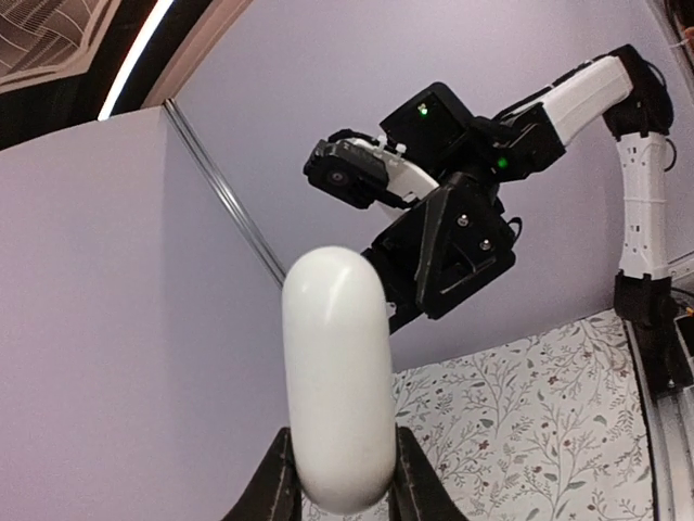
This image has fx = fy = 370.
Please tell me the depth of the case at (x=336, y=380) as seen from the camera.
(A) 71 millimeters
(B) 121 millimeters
A
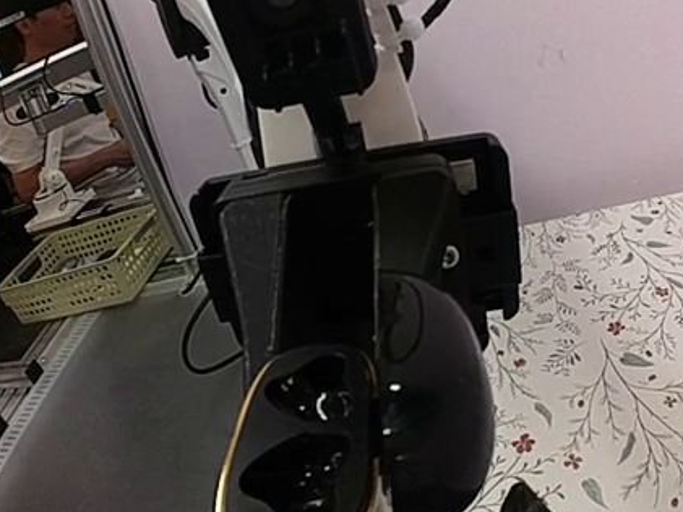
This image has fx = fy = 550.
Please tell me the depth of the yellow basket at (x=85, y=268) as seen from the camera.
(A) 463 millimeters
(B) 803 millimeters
B
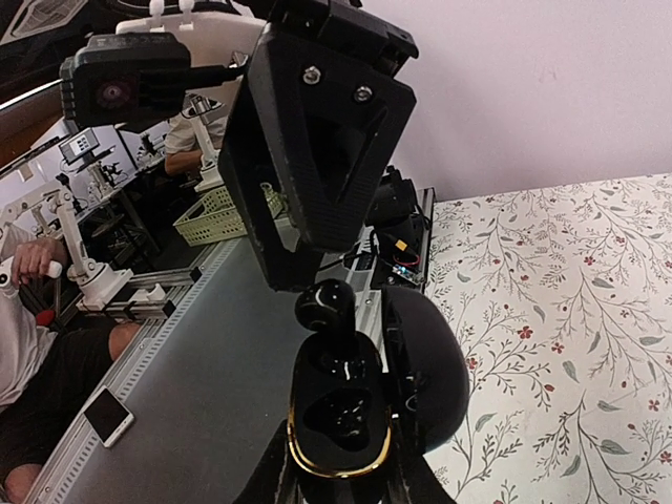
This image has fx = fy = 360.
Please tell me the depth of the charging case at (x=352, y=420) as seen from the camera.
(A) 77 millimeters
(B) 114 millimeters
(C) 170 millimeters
A
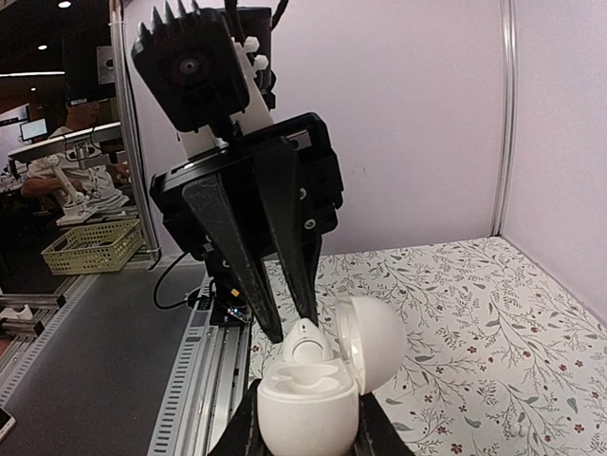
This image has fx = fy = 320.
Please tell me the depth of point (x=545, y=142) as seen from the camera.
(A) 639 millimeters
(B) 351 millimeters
A
